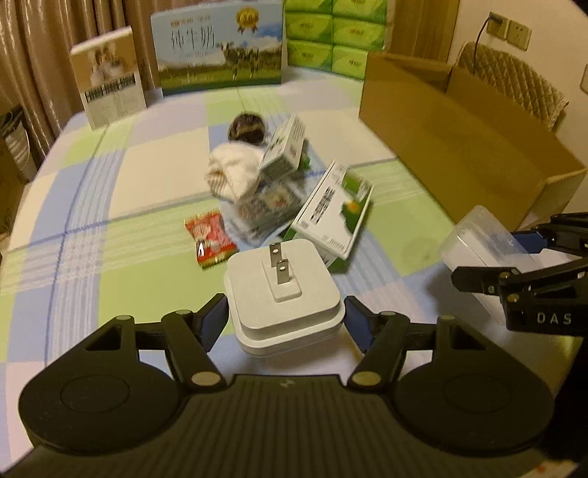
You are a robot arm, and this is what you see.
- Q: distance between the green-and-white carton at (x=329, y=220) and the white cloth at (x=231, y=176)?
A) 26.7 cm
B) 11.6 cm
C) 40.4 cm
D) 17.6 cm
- B
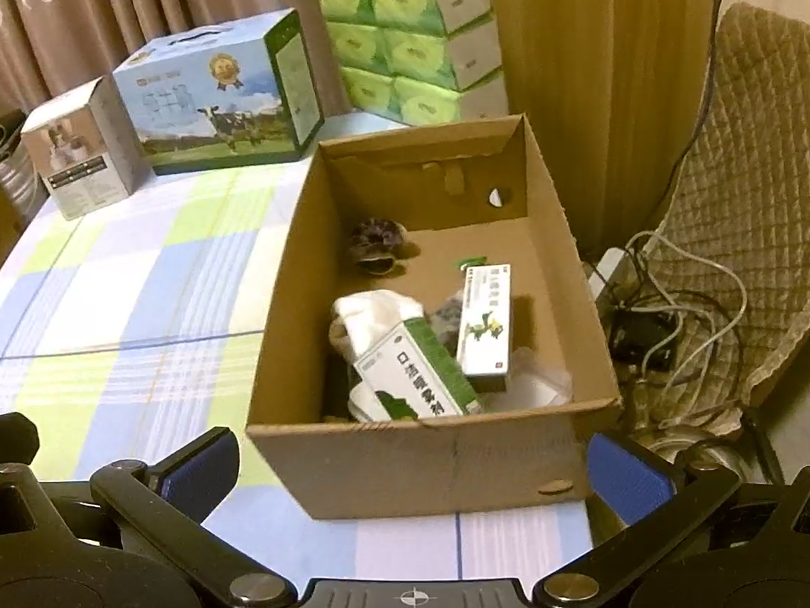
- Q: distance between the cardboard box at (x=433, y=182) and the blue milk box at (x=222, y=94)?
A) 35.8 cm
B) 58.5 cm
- A
